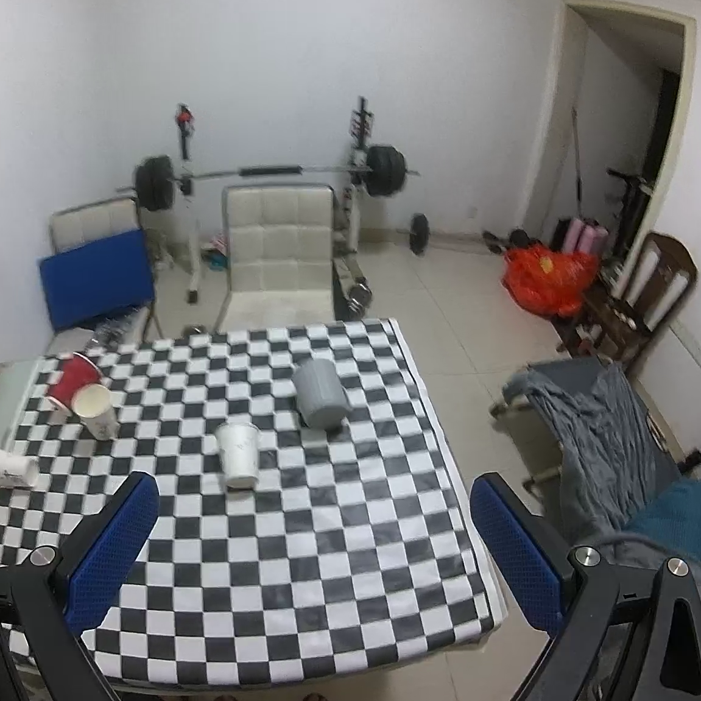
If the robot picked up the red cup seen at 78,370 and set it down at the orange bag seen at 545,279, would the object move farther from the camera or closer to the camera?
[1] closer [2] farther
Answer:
[2]
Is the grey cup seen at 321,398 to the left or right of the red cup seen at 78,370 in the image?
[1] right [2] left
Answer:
[1]
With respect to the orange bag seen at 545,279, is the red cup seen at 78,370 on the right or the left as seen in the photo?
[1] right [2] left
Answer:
[2]
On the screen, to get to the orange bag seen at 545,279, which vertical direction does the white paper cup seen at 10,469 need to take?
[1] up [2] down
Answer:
[1]
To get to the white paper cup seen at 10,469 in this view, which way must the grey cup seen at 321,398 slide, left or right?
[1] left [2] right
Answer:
[1]
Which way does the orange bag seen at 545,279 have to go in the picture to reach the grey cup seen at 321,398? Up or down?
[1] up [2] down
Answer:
[2]
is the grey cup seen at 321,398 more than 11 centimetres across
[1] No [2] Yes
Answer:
[1]
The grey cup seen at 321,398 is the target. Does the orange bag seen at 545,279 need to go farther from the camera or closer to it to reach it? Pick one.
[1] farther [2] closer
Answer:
[2]
